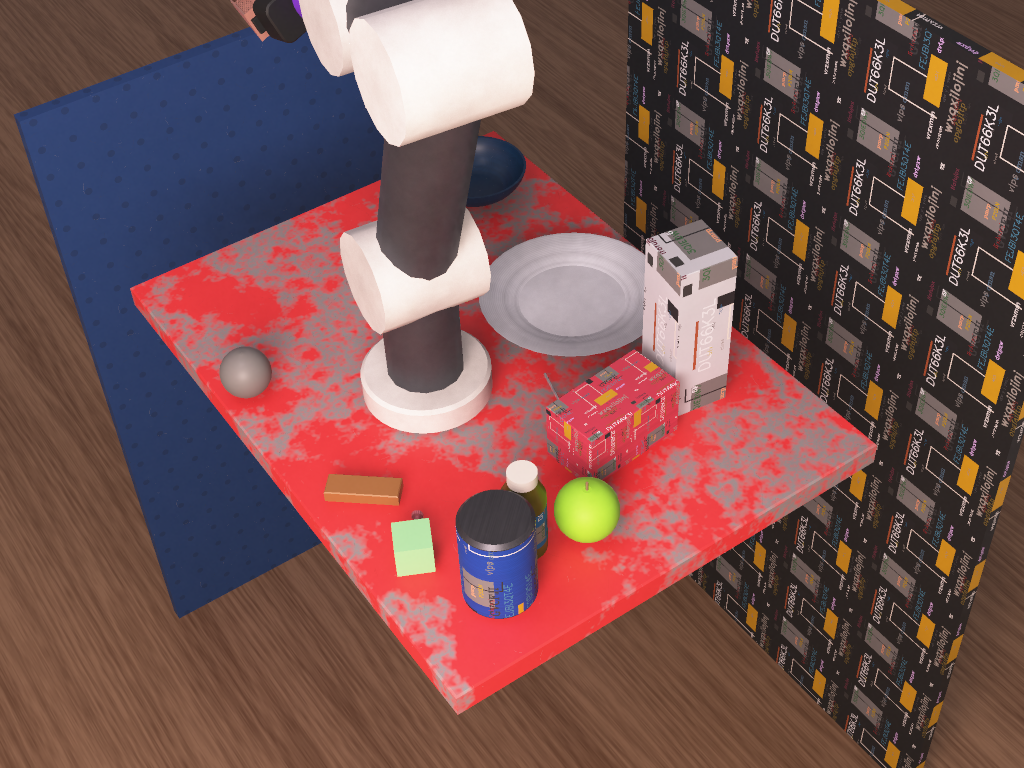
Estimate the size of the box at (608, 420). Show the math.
Physical span ≈ 15.0 cm
Edges: (553, 458), (673, 377)
Span in pixels = √((673 − 553)² + (458 − 377)²) = 145 px
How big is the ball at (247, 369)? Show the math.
Physical span ≈ 5.5 cm
Edges: (227, 390), (263, 354)
Span in pixels = √((263 − 227)² + (390 − 354)²) = 51 px
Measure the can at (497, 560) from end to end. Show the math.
Physical span ≈ 12.4 cm
Edges: (494, 490), (500, 618)
Span in pixels = √((500 − 494)² + (618 − 490)²) = 128 px
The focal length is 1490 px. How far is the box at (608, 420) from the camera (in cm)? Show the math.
Depth = focal length × physical span / span in pixels = 1490 × 15.0 / 145 = 154.1 cm
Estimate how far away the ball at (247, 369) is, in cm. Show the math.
Depth = focal length × physical span / span in pixels = 1490 × 5.5 / 51 = 160.7 cm
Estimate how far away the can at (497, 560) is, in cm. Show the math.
Depth = focal length × physical span / span in pixels = 1490 × 12.4 / 128 = 144.3 cm
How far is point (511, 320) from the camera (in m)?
1.701
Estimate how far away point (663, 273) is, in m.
1.491
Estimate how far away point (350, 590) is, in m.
2.620
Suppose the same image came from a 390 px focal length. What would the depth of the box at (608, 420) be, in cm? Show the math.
Depth = focal length × physical span / span in pixels = 390 × 15.0 / 145 = 40.3 cm
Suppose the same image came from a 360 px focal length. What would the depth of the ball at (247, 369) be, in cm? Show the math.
Depth = focal length × physical span / span in pixels = 360 × 5.5 / 51 = 38.8 cm
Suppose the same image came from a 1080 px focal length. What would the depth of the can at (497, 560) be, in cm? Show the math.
Depth = focal length × physical span / span in pixels = 1080 × 12.4 / 128 = 104.6 cm
